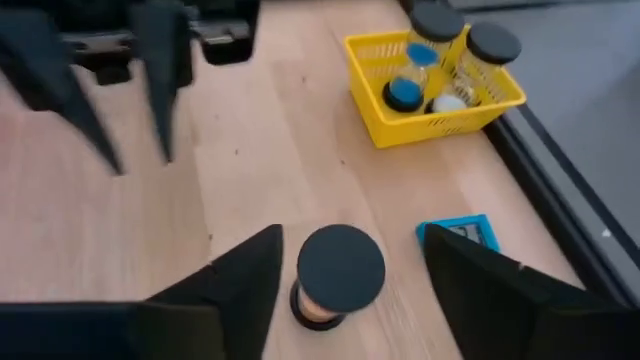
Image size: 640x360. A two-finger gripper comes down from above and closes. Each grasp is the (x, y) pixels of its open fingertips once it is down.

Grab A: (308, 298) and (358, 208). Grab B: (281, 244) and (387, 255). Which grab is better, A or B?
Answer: B

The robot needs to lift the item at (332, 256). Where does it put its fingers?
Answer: [[287, 245], [381, 315]]

